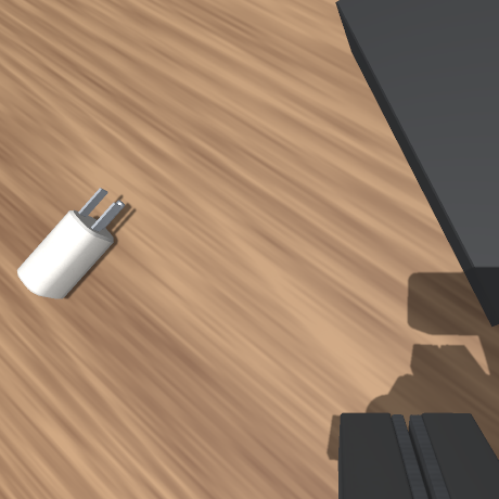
To reach the charger, the hand has to go left.
Right now, the box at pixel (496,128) is 167 mm from the gripper tips.
Ignoring sideways offset, point (312,491) is ahead of the fingertips along the approach axis by 121 mm.
Laterally, point (312,491) lies away from the gripper tips by 4 mm to the left.
In the gripper's forward direction, the gap from the tips to the charger measures 196 mm.
